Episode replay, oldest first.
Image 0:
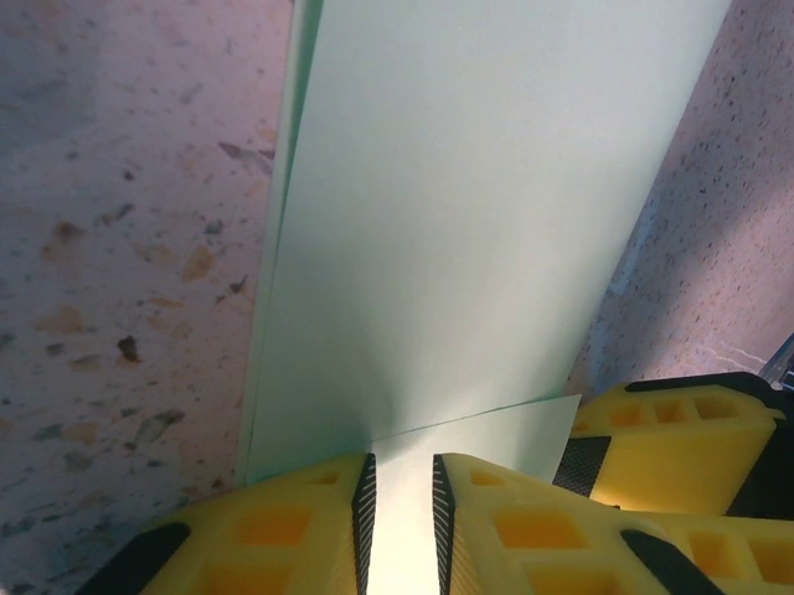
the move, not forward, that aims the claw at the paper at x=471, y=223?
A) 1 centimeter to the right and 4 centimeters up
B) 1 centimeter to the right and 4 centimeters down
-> A)
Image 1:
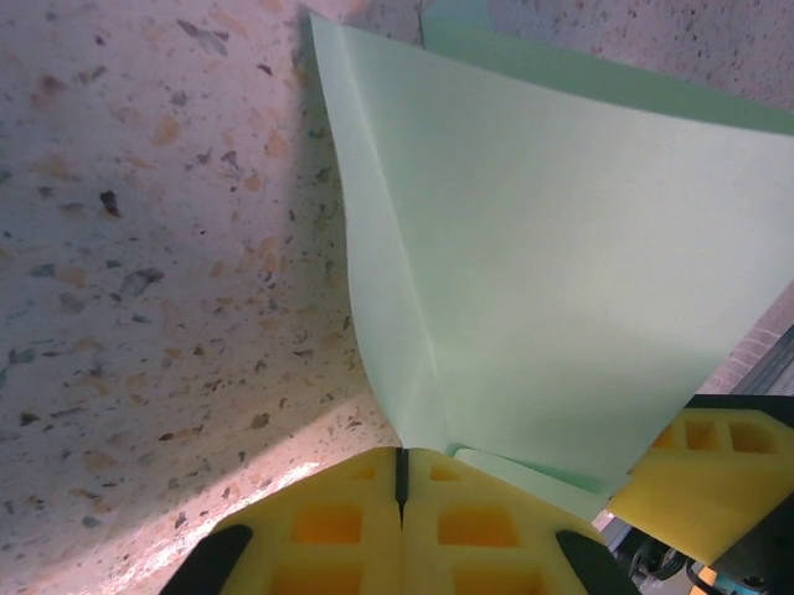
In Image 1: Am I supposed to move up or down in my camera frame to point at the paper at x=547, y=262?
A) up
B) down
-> A)
